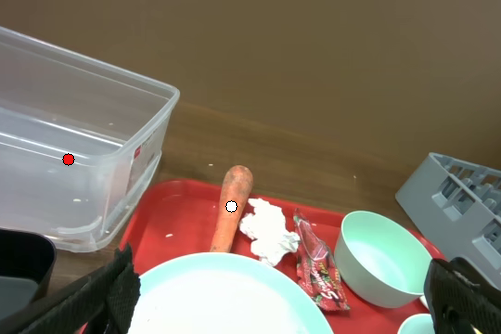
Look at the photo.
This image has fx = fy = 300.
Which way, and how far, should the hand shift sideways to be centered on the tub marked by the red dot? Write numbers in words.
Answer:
left by one hundred forty-five millimetres
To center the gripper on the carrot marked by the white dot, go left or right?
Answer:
left
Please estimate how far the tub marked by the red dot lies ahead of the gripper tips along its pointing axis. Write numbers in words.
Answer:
one hundred fifteen millimetres
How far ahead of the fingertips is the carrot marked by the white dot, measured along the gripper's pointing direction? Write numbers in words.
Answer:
two hundred four millimetres
